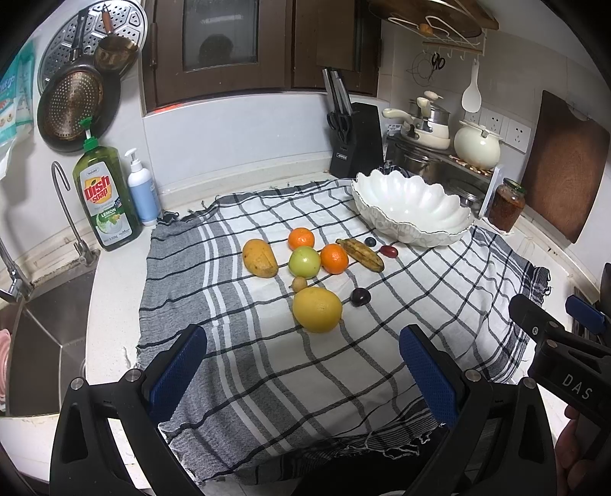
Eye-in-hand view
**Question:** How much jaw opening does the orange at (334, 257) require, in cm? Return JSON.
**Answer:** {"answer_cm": 5}

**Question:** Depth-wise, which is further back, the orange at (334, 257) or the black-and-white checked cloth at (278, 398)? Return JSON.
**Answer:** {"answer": "orange"}

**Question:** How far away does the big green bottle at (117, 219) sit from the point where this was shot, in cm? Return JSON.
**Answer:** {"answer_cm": 37}

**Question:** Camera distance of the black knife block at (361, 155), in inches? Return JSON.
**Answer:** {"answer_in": 24}

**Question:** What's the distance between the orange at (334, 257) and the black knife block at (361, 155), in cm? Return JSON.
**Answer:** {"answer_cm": 41}

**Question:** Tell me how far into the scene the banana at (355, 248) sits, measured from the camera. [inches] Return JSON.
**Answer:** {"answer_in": 15}

